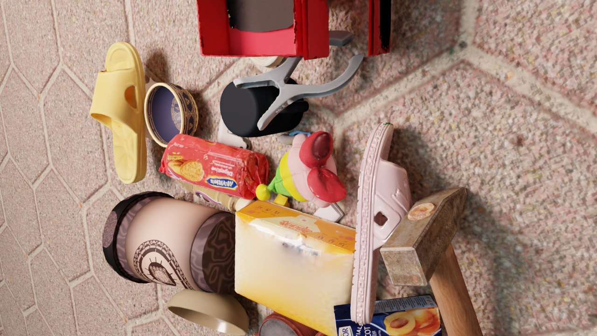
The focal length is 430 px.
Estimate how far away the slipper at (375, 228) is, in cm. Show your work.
Edges: (383, 123), (369, 322)
Actual span across the view ≈ 23.4 cm
Apparent span = sqrt((383 - 369)^2 + (322 - 123)^2) = 199 px
Depth = focal length * actual span / apparent span = 430 * 23.4 / 199 = 50.6 cm
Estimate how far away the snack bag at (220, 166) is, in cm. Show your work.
Edges: (163, 153), (267, 179)
Actual span across the view ≈ 17.1 cm
Apparent span = sqrt((267 - 163)^2 + (179 - 153)^2) = 107 px
Depth = focal length * actual span / apparent span = 430 * 17.1 / 107 = 68.7 cm
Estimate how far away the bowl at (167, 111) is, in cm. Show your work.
Edges: (164, 82), (164, 147)
Actual span across the view ≈ 11.6 cm
Apparent span = 147 - 82 = 65 px
Depth = focal length * actual span / apparent span = 430 * 11.6 / 65 = 76.7 cm
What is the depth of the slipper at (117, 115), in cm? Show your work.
Edges: (122, 69), (126, 183)
Actual span across the view ≈ 21.1 cm
Apparent span = sqrt((126 - 122)^2 + (183 - 69)^2) = 114 px
Depth = focal length * actual span / apparent span = 430 * 21.1 / 114 = 79.6 cm
